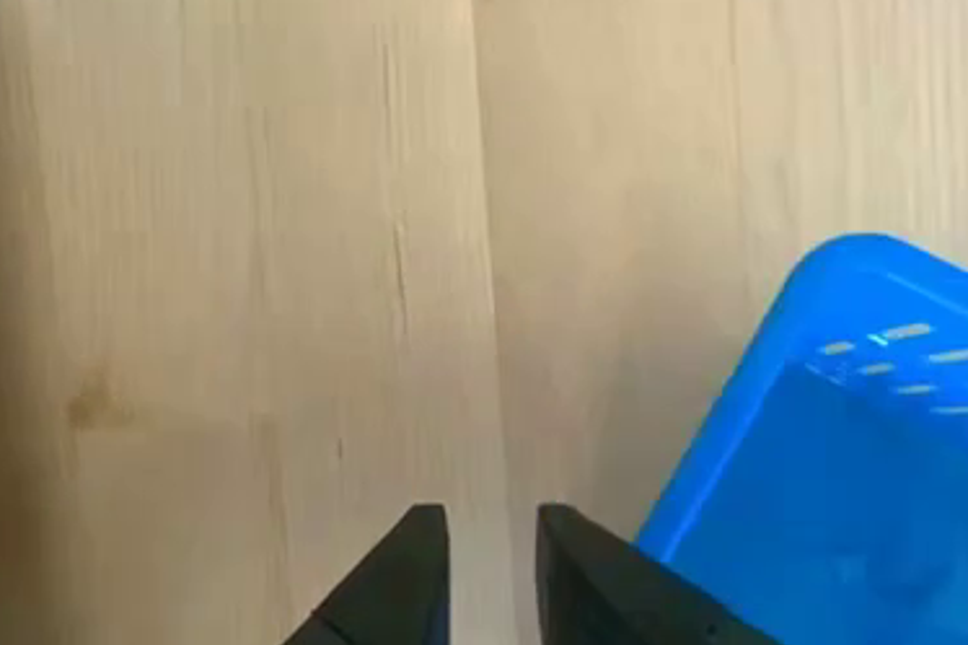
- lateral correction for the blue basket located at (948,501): 79 millimetres to the right
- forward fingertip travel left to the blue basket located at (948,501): 29 millimetres
